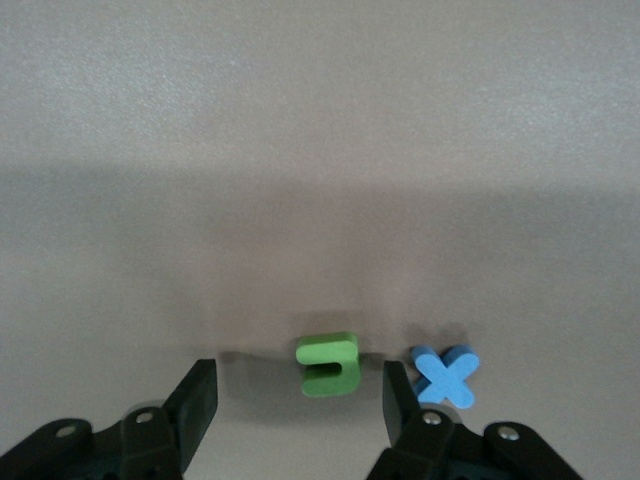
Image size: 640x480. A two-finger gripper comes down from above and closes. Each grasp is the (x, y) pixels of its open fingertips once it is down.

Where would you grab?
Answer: [[272, 366], [387, 357]]

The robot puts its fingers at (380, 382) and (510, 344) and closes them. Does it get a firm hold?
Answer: Yes

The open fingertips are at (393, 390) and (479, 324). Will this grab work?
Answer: Yes

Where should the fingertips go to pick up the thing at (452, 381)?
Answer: [[384, 360], [498, 382]]

